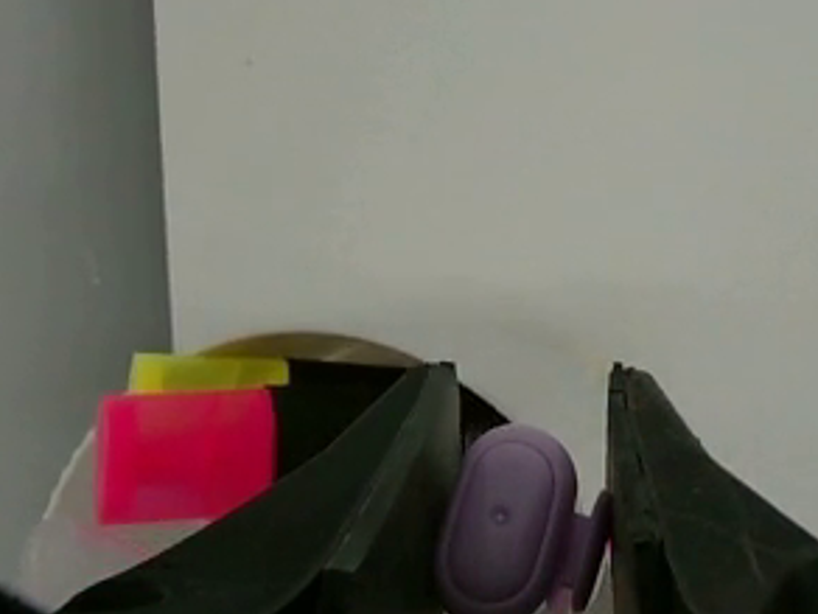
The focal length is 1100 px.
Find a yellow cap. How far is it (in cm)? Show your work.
Location: (205, 377)
Opposite edges: (130, 374), (287, 374)
Span in pixels = 287 - 130 = 157 px
Physical span: about 3.2 cm
Depth = focal length * physical span / span in pixels = 1100 * 3.2 / 157 = 22.4 cm
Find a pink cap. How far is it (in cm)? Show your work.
Location: (186, 455)
Opposite edges: (99, 461), (275, 451)
Span in pixels = sqrt((275 - 99)^2 + (461 - 451)^2) = 176 px
Physical span: about 3.3 cm
Depth = focal length * physical span / span in pixels = 1100 * 3.3 / 176 = 20.6 cm
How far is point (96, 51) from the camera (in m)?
0.406
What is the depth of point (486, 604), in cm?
12.0
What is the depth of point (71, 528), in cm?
24.5
